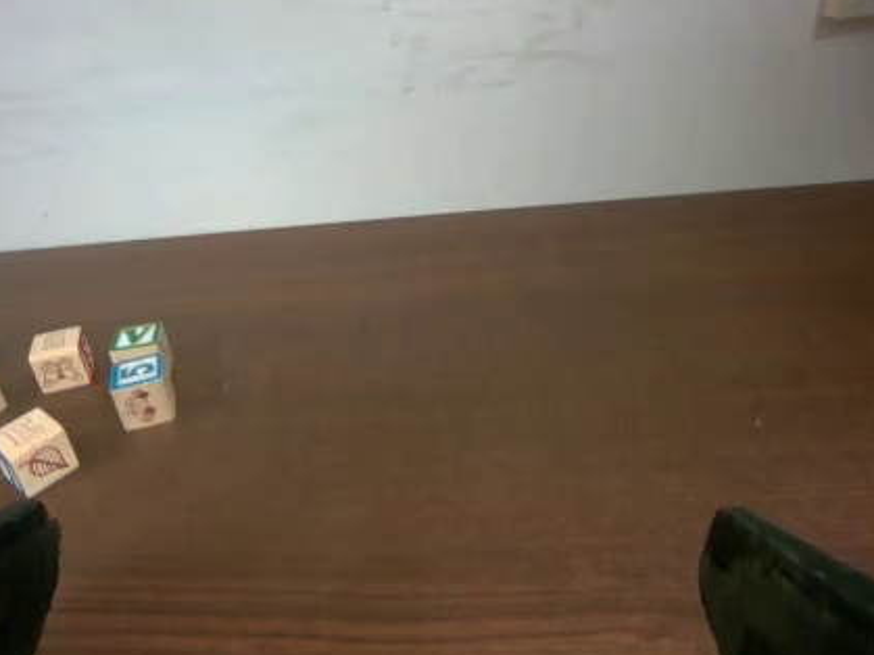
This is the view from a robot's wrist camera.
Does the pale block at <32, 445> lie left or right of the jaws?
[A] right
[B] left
[B]
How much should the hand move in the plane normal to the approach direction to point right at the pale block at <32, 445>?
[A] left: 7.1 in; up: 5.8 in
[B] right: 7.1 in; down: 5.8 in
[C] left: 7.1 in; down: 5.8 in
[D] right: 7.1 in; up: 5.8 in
[C]
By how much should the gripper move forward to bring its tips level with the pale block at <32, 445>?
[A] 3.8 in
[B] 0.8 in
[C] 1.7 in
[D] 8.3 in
[D]
